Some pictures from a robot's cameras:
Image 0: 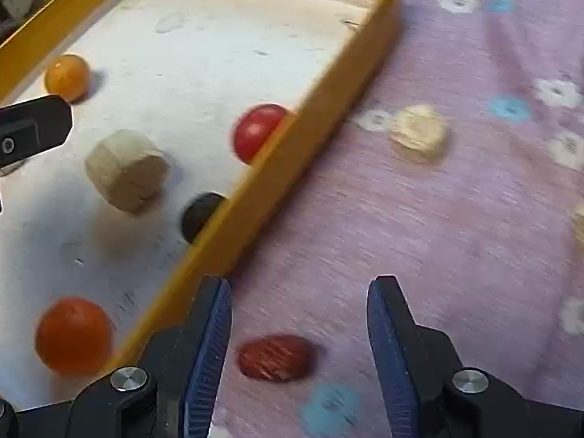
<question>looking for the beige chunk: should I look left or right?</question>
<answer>left</answer>
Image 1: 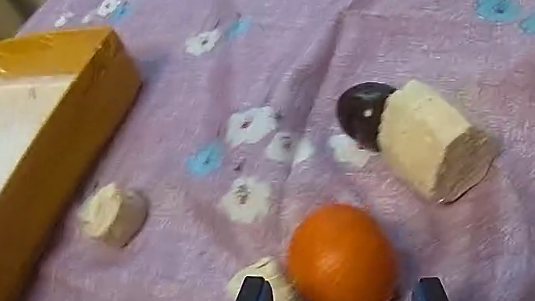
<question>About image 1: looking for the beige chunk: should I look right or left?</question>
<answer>right</answer>
